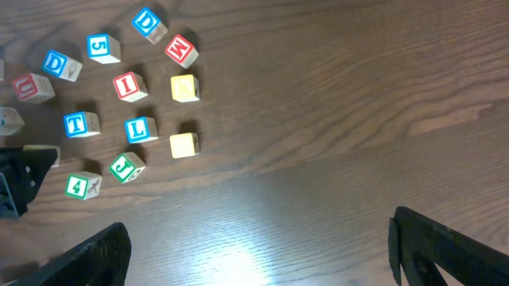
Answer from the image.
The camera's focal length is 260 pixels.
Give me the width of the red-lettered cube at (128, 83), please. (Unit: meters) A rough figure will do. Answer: Approximately 0.04 m.
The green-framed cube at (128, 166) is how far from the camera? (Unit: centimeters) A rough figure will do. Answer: Looks like 35 cm.
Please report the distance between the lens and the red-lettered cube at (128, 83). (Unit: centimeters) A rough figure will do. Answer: It's 35 cm away.
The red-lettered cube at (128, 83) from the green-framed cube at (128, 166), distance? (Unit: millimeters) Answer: Around 113 mm, point to point.
